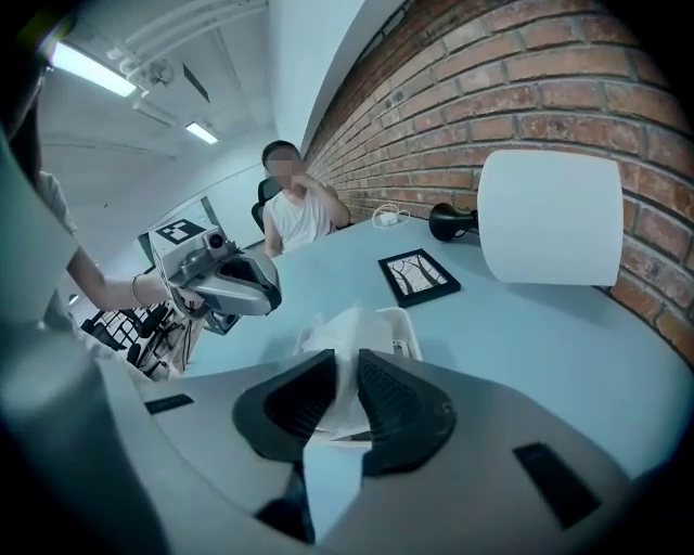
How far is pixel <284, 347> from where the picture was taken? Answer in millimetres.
It's roughly 257 millimetres from the lens.
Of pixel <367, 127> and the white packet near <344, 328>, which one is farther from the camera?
It's pixel <367, 127>.
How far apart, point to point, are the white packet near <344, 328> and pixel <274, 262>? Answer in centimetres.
Just about 56.9 centimetres.
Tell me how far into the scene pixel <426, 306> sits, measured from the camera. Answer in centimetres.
Its depth is about 24.8 centimetres.
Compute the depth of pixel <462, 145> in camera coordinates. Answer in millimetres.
I'd estimate 293 millimetres.
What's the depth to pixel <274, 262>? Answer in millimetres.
Maybe 617 millimetres.
